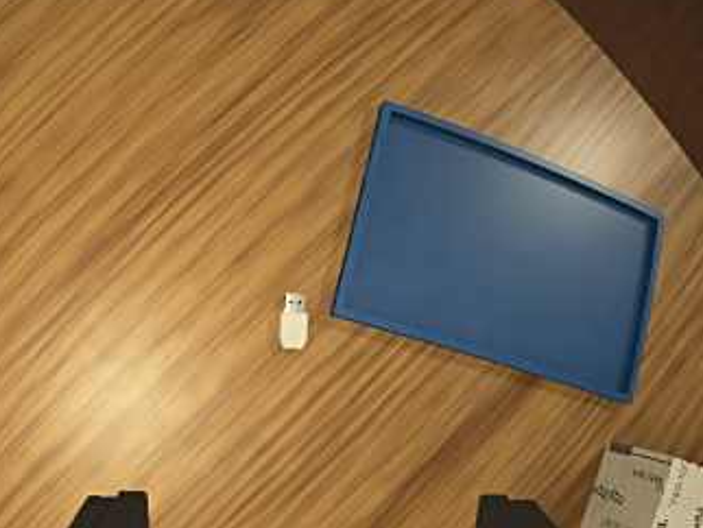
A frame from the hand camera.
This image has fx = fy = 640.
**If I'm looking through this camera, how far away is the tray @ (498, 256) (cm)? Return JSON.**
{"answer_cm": 43.4}

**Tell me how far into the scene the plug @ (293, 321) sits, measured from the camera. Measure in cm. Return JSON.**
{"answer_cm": 39.0}

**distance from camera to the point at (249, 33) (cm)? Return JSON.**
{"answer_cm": 41.8}

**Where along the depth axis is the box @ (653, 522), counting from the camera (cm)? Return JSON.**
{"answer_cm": 35.9}

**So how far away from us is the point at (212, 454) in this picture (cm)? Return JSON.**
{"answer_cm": 37.8}

